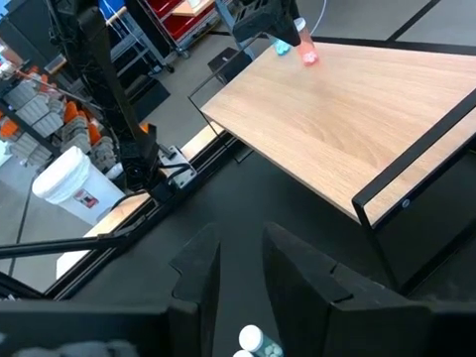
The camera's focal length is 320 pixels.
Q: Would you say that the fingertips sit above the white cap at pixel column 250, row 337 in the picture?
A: yes
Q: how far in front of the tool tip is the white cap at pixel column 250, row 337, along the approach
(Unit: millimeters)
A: 163 millimeters
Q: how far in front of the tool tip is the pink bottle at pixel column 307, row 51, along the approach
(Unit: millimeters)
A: 397 millimeters
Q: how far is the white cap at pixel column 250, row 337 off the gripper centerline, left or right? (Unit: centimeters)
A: 3.4 centimeters to the right
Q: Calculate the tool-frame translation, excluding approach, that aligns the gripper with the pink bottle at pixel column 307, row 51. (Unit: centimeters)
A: 13.1 centimeters to the right; 6.9 centimeters up
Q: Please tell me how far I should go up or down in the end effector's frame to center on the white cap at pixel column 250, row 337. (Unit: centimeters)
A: 22.1 centimeters down
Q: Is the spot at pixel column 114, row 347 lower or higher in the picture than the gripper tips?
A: lower
